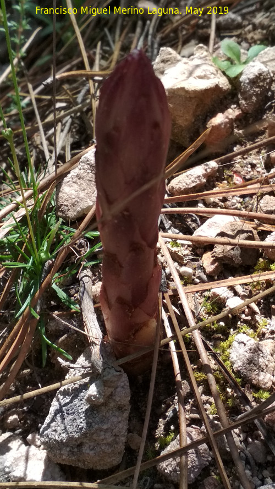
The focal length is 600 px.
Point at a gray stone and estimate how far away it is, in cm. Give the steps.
Position in the image: (89, 417)
Opposite edges: (73, 465), (110, 358)
Span in pixels = sqrt((110 - 73)^2 + (465 - 358)^2) = 113 px
Real span ≈ 3.4 cm
Depth = focal length * real span / span in pixels = 600 * 3.4 / 113 = 18.1 cm
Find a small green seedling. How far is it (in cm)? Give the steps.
Position in the image: (235, 57)
Opposite edges: (216, 65), (265, 45)
Span in pixels = sqrt((265 - 216)^2 + (65 - 45)^2) = 53 px
Real span ≈ 2.3 cm
Depth = focal length * real span / span in pixels = 600 * 2.3 / 53 = 26.0 cm
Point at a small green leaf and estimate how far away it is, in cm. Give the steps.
Position in the image: (65, 298)
Opposite edges: (51, 284), (78, 311)
Span in pixels = sqrt((78 - 51)^2 + (311 - 284)^2) = 38 px
Real span ≈ 1.3 cm
Depth = focal length * real span / span in pixels = 600 * 1.3 / 38 = 20.5 cm
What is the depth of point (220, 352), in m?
0.198
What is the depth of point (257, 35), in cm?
29.1
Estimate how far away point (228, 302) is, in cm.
20.6
